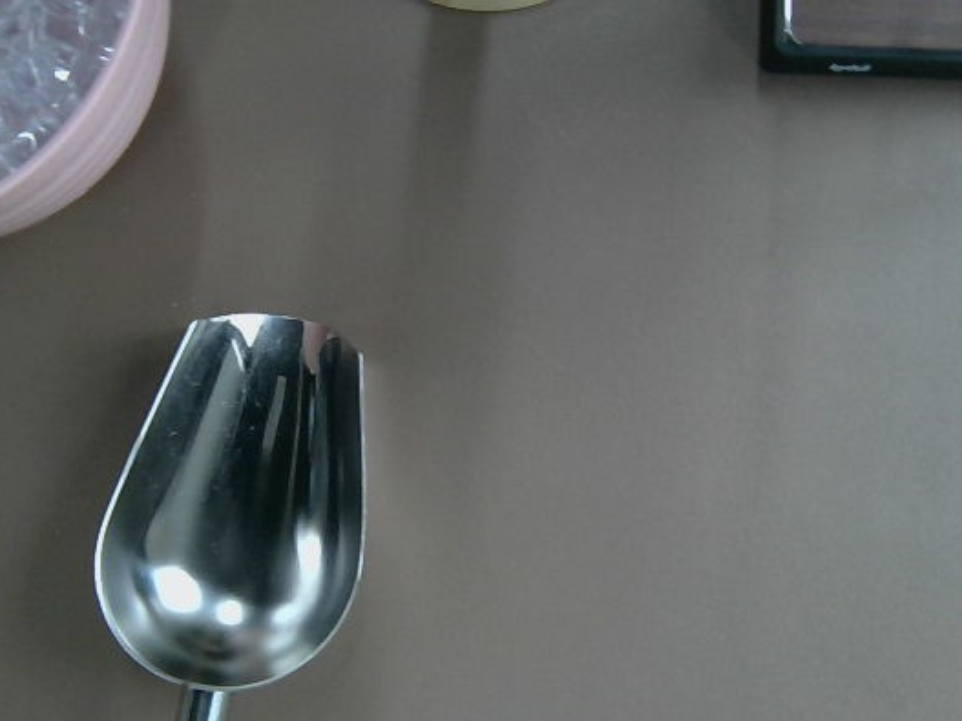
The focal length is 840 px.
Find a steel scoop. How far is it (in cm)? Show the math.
Location: (234, 513)
Edges: (97, 595), (353, 595)
Span in pixels = 353 − 97 = 256 px
True span ≈ 9.3 cm
Depth = focal length × true span / span in pixels = 840 × 9.3 / 256 = 30.5 cm
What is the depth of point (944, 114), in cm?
35.2
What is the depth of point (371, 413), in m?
0.353
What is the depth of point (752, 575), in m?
0.347
